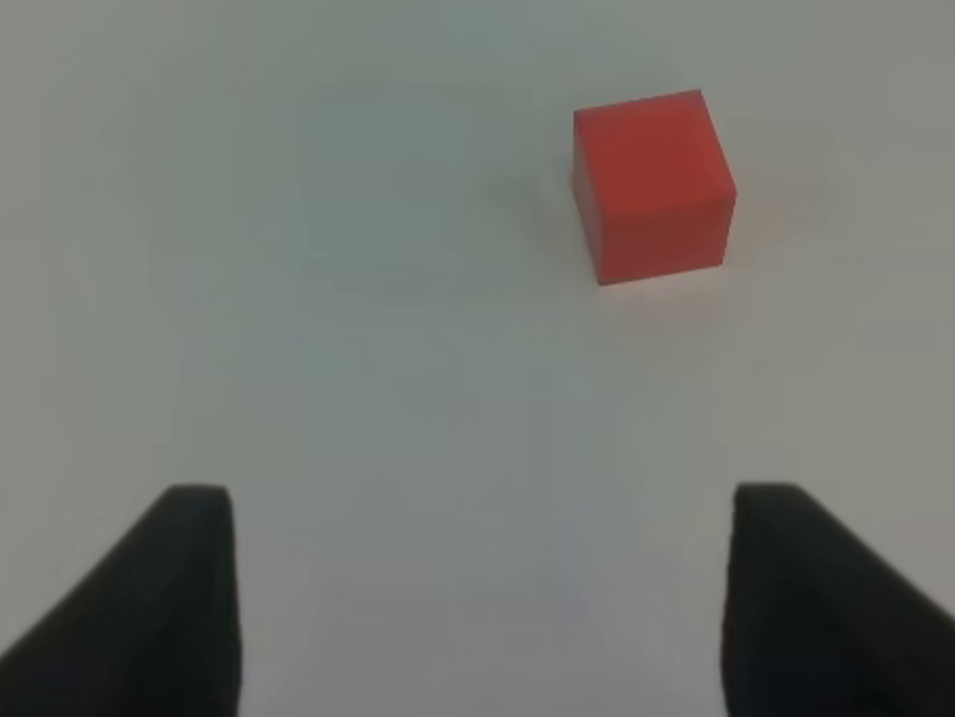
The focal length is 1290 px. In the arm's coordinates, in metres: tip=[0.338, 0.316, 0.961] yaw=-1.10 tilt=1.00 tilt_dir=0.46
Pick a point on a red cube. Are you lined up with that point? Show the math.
Red cube: at (655, 182)
Going straight down, the gripper lands: below the image
Error right in the image ≈ 0.056 m
Error up in the image ≈ 0.166 m
Image right, in the arm's axes = (cos(yaw), sin(yaw)) = (cos(-1.10), sin(-1.10)) = (0.454, -0.891)
Image up, in the arm's axes = (-sin(yaw), cos(yaw)) = (0.891, 0.454)
Move = error right × image right + error up × image up = 0.056 × (0.454, -0.891) + 0.166 × (0.891, 0.454) = (0.173, 0.025) m
Target = tip + move = (0.338, 0.316) + (0.173, 0.025) = (0.511, 0.341) m
Length of the move = √(0.173² + 0.025²) = 0.175 m
Lined up (within 0.02 m)? 0.175 ≥ 0.02, so no
